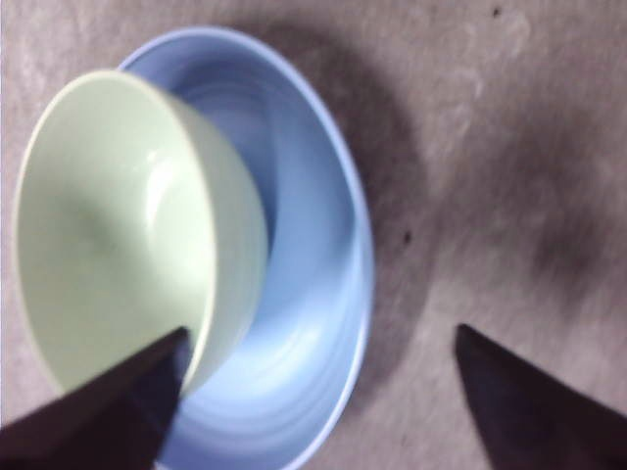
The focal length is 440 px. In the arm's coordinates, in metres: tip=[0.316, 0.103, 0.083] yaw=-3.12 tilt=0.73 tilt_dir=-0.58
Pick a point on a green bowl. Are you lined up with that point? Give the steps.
Green bowl: pixel (140, 224)
Going straight down, the gripper lands at: (408, 315)
Error right in the picture: about -0.145 m
Error up in the picture: about 0.035 m
Picture right, in the arm's axes = (cos(yaw), sin(yaw)) = (cos(-3.12), sin(-3.12)) = (-1.000, -0.022)
Picture up, in the arm's axes = (-sin(yaw), cos(yaw)) = (0.022, -1.000)
Move = error right * picture right + error up * picture up = -0.145 * (-1.000, -0.022) + 0.035 * (0.022, -1.000) = (0.146, -0.032) m
Target = tip + move = (0.316, 0.103) + (0.146, -0.032) = (0.462, 0.071) m
Length of the move = sqrt(0.146^2 + (-0.032)^2) = 0.149 m
Lined up (within 0.02 m)? 0.149 >= 0.02, so no
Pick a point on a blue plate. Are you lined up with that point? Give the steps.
Blue plate: pixel (262, 415)
Going straight down, the gripper lands at: (408, 315)
Error right in the picture: about -0.068 m
Error up in the picture: about -0.052 m
Picture right, in the arm's axes = (cos(yaw), sin(yaw)) = (cos(-3.12), sin(-3.12)) = (-1.000, -0.022)
Picture up, in the arm's axes = (-sin(yaw), cos(yaw)) = (0.022, -1.000)
Move = error right * picture right + error up * picture up = -0.068 * (-1.000, -0.022) + (-0.052) * (0.022, -1.000) = (0.067, 0.053) m
Target = tip + move = (0.316, 0.103) + (0.067, 0.053) = (0.383, 0.156) m
Length of the move = sqrt(0.067^2 + 0.053^2) = 0.085 m
Lined up (within 0.02 m)? 0.085 >= 0.02, so no
